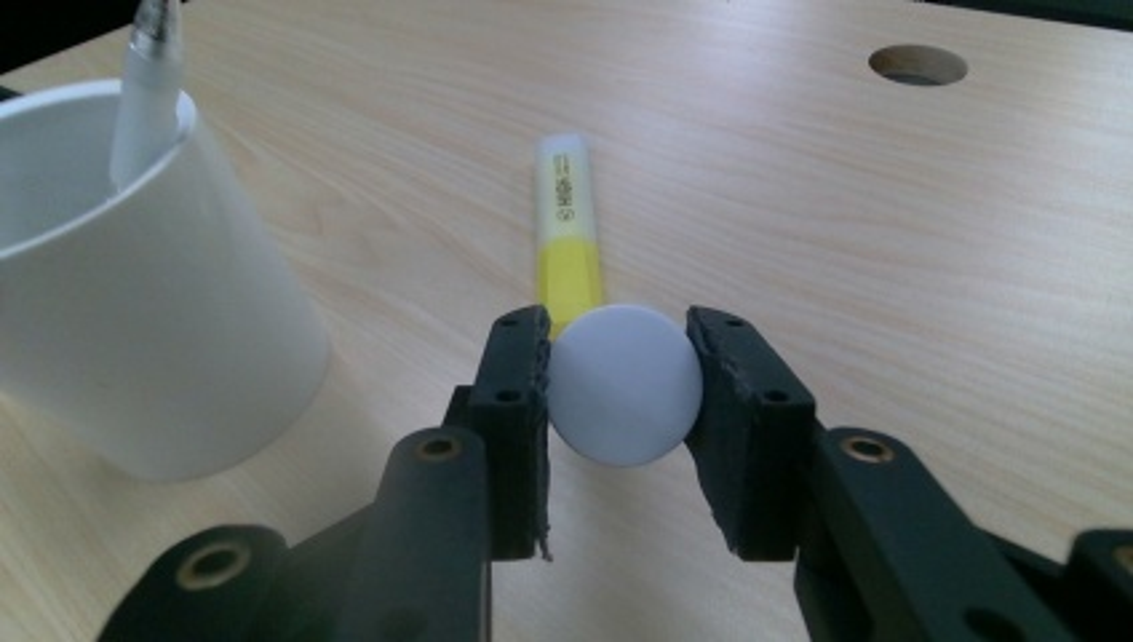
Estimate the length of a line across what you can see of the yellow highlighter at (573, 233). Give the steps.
True span ≈ 2.3 cm
Edge pixels: (537, 237), (593, 231)
Span in the image = sqrt((593 - 537)^2 + (237 - 231)^2) = 56 px
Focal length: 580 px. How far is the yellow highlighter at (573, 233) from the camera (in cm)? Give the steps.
Depth = focal length * true span / span in the image = 580 * 2.3 / 56 = 23.8 cm
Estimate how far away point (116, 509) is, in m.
0.185
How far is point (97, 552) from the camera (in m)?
0.176
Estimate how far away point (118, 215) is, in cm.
13.1
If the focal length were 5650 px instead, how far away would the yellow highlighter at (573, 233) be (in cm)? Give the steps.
Depth = focal length * true span / span in the image = 5650 * 2.3 / 56 = 232.1 cm
